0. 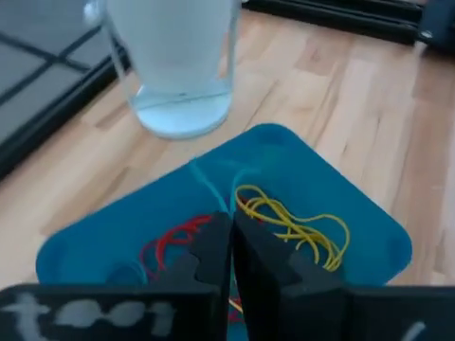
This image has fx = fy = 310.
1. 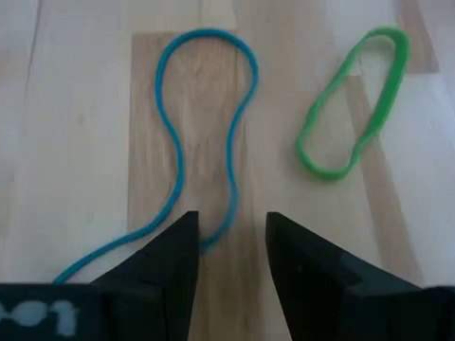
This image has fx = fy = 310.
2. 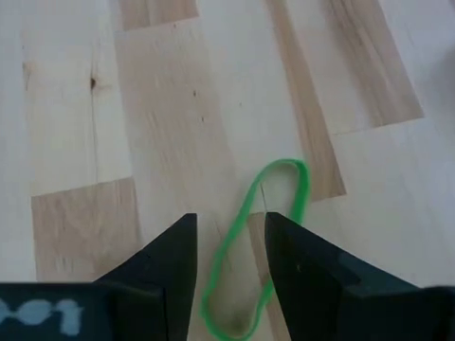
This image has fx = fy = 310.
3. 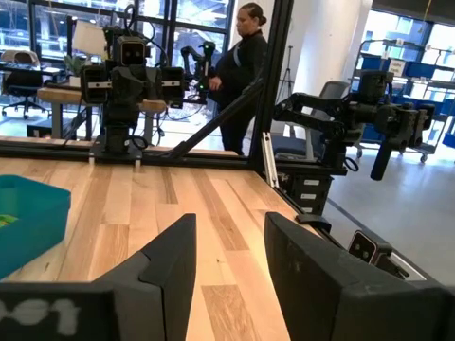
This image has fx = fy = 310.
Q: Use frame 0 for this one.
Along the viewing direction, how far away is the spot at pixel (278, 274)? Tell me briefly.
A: The camera is 6.5 cm from the spot at pixel (278, 274).
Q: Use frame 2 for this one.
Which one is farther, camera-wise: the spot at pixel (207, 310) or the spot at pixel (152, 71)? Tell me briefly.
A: The spot at pixel (152, 71) is further away.
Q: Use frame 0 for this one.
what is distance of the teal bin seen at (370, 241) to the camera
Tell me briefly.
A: Around 19.8 cm.
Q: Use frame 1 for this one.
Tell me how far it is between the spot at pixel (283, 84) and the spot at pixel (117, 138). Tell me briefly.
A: About 7.3 cm, straight-line.
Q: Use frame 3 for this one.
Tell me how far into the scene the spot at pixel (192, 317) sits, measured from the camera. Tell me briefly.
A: I'd say 32.1 cm.
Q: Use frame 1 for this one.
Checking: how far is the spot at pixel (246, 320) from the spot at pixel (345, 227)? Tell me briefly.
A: Best guess: 4.9 cm.
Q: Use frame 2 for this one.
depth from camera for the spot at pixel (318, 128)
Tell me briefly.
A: That's 13.9 cm.
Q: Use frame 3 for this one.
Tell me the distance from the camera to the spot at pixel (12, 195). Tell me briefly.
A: I'd say 42.4 cm.
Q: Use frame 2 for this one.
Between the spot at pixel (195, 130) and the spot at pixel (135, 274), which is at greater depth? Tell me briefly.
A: The spot at pixel (195, 130), it's more distant.
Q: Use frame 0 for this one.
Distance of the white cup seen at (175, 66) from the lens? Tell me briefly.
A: The depth is 26.2 cm.
